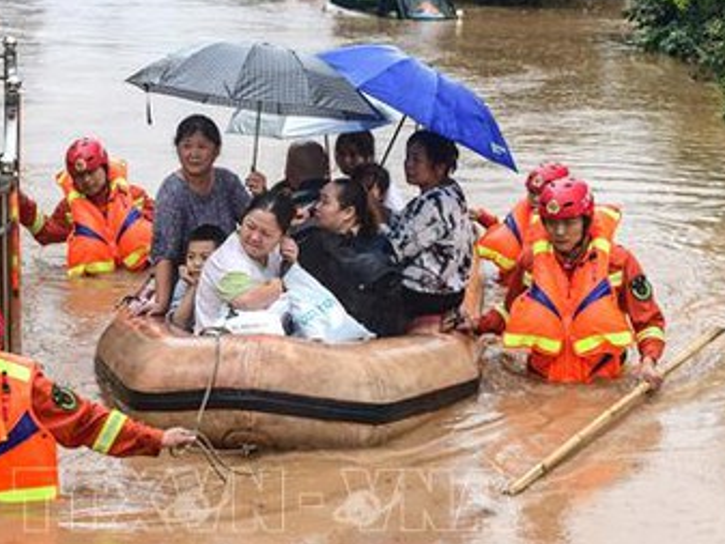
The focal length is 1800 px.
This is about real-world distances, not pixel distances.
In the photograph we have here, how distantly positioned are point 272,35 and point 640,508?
21257 mm

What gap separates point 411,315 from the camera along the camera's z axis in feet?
30.0

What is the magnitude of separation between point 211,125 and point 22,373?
302 cm

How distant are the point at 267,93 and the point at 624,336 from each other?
2.24 meters

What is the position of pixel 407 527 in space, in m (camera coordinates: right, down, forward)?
(0.18, 1.03, 7.28)

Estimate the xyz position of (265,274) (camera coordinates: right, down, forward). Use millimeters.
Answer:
(-461, 10, 8553)

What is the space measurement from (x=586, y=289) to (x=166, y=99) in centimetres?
1185

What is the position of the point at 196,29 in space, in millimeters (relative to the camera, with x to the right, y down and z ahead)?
(-2697, -3963, 29102)

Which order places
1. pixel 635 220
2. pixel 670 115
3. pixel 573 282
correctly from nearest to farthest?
pixel 573 282 < pixel 635 220 < pixel 670 115

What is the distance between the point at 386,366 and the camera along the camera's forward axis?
837cm

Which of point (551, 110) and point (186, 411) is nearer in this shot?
point (186, 411)

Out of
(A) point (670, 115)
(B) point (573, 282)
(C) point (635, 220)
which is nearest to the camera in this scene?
(B) point (573, 282)

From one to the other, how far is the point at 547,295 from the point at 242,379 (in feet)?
6.91

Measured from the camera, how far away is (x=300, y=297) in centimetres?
863

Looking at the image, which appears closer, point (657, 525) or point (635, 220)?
point (657, 525)

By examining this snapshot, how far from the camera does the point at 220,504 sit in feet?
24.4

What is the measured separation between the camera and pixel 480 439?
862cm

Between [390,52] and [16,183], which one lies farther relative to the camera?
[390,52]

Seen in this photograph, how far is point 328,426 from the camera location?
318 inches

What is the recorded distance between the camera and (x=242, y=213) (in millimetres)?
9732

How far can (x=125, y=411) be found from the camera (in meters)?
8.25

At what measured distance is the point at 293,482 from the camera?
7.74m

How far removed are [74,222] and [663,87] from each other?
43.8ft
